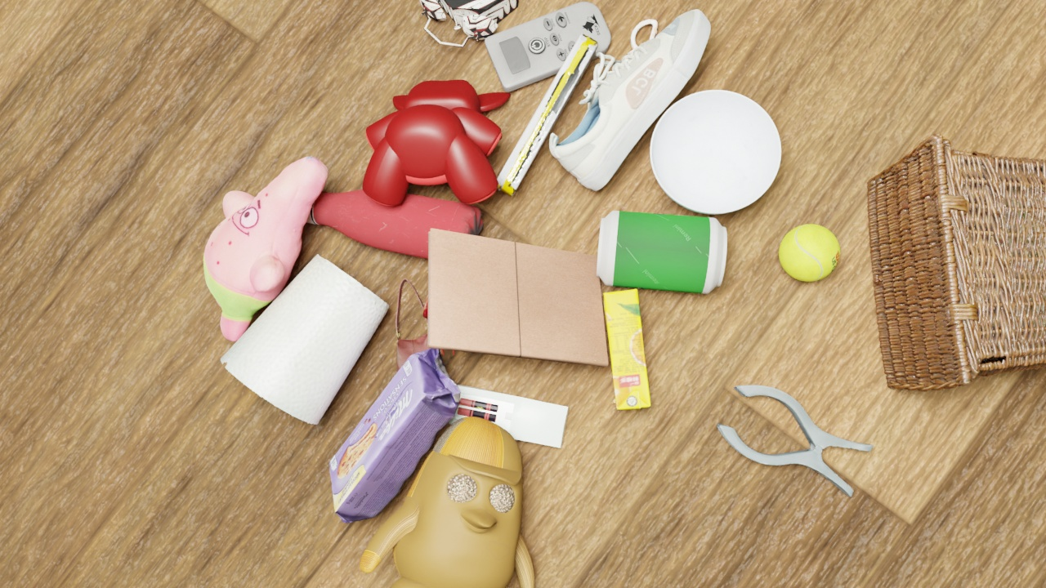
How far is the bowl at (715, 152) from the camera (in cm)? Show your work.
Opposite edges: (649, 152), (781, 152)
Actual size across the view ≈ 15.5 cm
Apparent size = 781 − 649 = 132 px
Focal length ≈ 750 px
Distance from the camera = focal length × actual size ÷ apparent size = 750 × 15.5 ÷ 132 = 88.1 cm
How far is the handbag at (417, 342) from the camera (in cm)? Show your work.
Opposite edges: (403, 279), (405, 362)
Actual size across the view ≈ 10.1 cm
Apparent size = √((405 − 403)² + (362 − 279)²) = 83 px
Distance from the camera = focal length × actual size ÷ apparent size = 750 × 10.1 ÷ 83 = 91.3 cm
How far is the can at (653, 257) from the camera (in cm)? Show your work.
Opposite edges: (598, 247), (726, 256)
Actual size across the view ≈ 14.8 cm
Apparent size = √((726 − 598)² + (256 − 247)²) = 128 px
Distance from the camera = focal length × actual size ÷ apparent size = 750 × 14.8 ÷ 128 = 86.7 cm
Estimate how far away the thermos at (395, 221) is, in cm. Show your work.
Opposite edges: (313, 206), (478, 234)
Actual size across the view ≈ 20.4 cm
Apparent size = √((478 − 313)² + (234 − 206)²) = 167 px
Distance from the camera = focal length × actual size ÷ apparent size = 750 × 20.4 ÷ 167 = 91.6 cm
